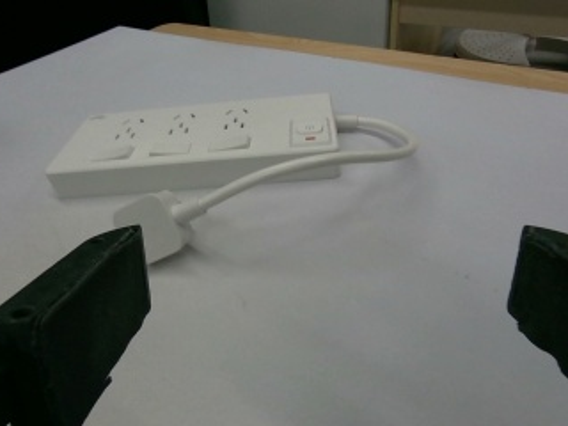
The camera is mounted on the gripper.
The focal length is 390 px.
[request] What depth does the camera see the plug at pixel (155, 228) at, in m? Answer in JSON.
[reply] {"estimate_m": 0.217}
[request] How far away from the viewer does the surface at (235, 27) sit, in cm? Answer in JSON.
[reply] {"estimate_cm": 163.9}
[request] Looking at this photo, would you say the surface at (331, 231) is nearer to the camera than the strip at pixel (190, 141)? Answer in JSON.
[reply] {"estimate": true}
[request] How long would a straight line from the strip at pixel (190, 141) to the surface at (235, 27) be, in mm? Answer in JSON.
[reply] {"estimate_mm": 1545}
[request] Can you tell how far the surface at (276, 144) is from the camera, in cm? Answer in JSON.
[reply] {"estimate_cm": 27.0}
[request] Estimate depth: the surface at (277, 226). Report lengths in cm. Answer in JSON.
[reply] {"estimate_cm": 24.4}
